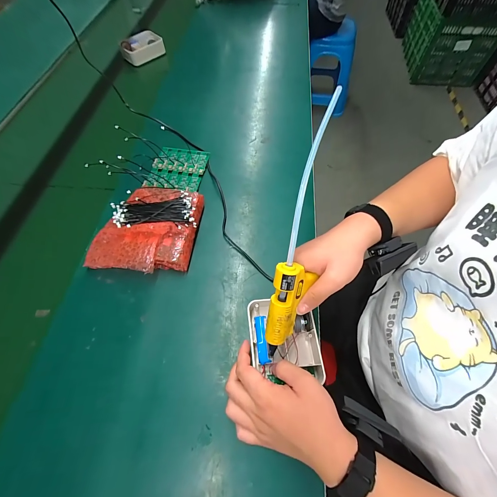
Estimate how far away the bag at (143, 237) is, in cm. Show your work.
Edge pixels: (84, 266), (203, 196)
True size ~ 26.3 cm
Size in the image = sqrt((203 - 84)**2 + (266 - 196)**2) = 138 px
Focal length ~ 250 px
Depth = focal length * true size / size in the image = 250 * 26.3 / 138 = 47.6 cm
